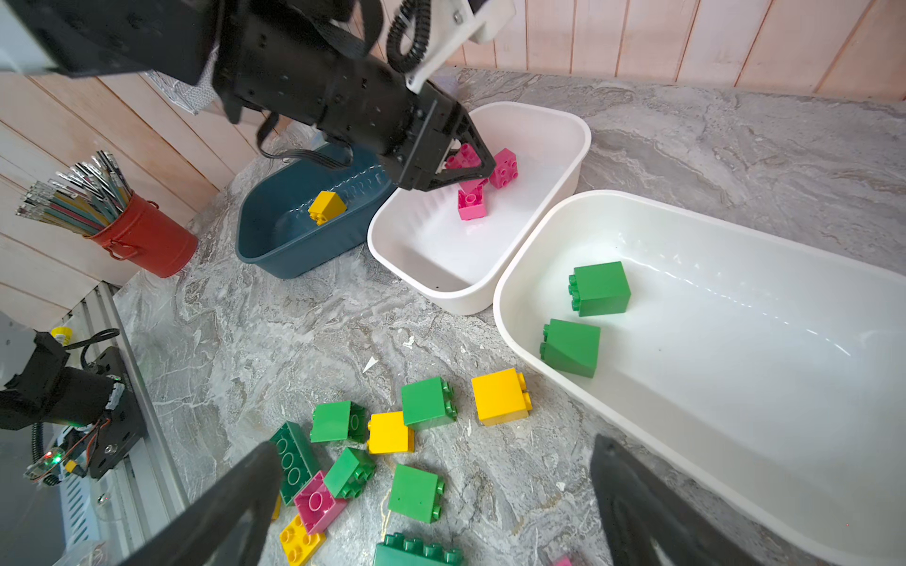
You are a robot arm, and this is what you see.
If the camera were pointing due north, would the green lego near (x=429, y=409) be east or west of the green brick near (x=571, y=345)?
west

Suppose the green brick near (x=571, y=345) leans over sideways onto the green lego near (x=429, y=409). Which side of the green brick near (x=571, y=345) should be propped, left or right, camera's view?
left

